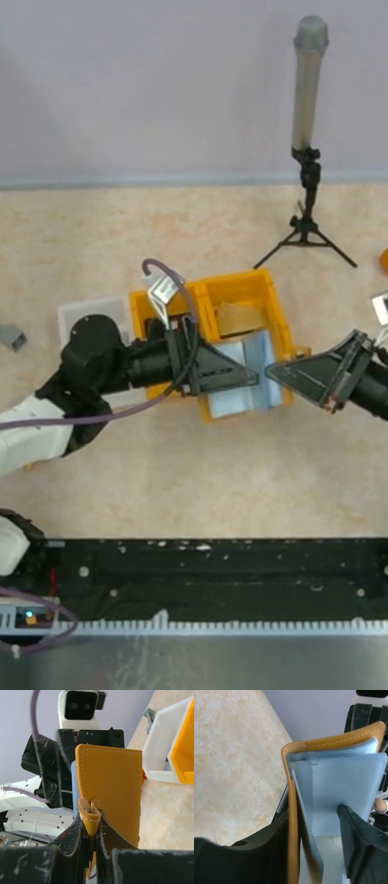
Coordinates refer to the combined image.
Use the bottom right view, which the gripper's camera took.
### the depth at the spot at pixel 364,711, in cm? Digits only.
19.3

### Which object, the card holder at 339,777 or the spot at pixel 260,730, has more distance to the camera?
spot at pixel 260,730

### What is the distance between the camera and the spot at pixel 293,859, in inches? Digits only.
3.6

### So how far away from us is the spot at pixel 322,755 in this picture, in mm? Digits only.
108

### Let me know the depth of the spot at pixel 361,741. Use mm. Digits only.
109

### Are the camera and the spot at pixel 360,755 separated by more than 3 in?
yes

